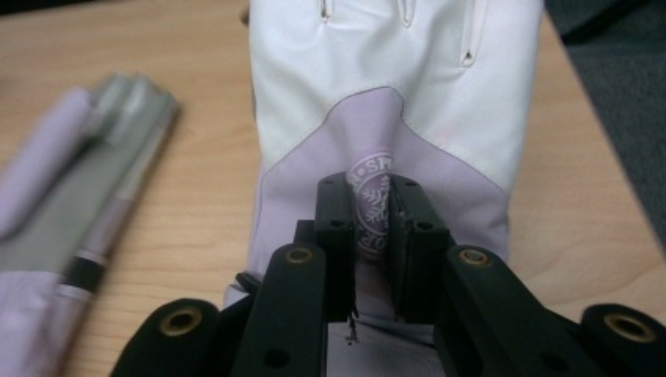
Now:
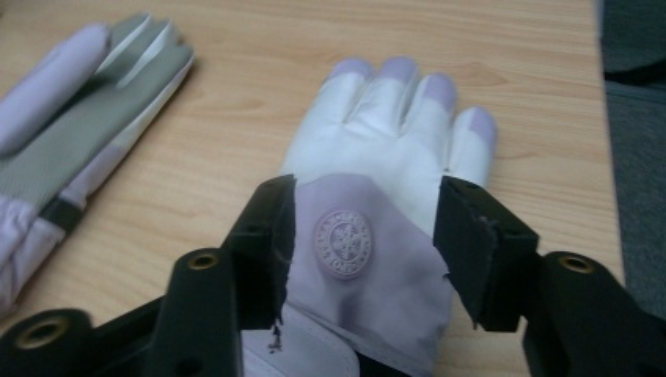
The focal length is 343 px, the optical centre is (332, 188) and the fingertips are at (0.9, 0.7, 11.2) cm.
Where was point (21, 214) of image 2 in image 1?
[42, 285]
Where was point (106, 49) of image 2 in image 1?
[90, 111]
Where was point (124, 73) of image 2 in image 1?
[111, 129]
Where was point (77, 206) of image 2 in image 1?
[97, 264]
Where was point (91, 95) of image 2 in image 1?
[87, 154]
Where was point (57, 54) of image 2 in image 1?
[44, 126]
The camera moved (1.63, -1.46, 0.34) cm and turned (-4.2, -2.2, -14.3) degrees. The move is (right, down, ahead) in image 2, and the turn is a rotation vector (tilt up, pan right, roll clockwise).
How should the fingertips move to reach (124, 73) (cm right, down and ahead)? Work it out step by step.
In image 1: (111, 129)
Lens distortion: small
Without the rotation = (111, 129) rotated by (4.2, 2.2, 14.3) degrees = (149, 53)
Shift in x = 149 - 124 = 25 px
Pixels from centre = 149 - 332 = -183 px
Depth = (focal length * move right - pixels from centre * move ahead) / shift = (343 * 1.63 - (-183) * 0.34) / 25 = (559.09 - (-62.22)) / 25 = 621.31 / 25 = 24.9 cm
Right of the camera: about -15.3 cm
Down from the camera: about -8.4 cm
Offset = (right, down, depth) - fingertips = (-15.3, -8.4, 24.9) - (0.9, 0.7, 11.2) = (-16.2, -9.1, 13.7) cm
Between the fingers? no
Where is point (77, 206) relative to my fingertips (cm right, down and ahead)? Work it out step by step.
In image 1: (97, 264)
Lens distortion: small
Without the rotation = (97, 264) rotated by (4.2, 2.2, 14.3) degrees = (109, 180)
Shift in x = 109 - 77 = 32 px
Pixels from centre = 109 - 332 = -223 px
Depth = (focal length * move right - pixels from centre * move ahead) / shift = (343 * 1.63 - (-223) * 0.34) / 32 = (559.09 - (-75.82)) / 32 = 634.91 / 32 = 19.8 cm
Right of the camera: about -14.9 cm
Down from the camera: about 1.1 cm
Offset = (right, down, depth) - fingertips = (-14.9, 1.1, 19.8) - (0.9, 0.7, 11.2) = (-15.8, 0.4, 8.6) cm
Between the fingers? no
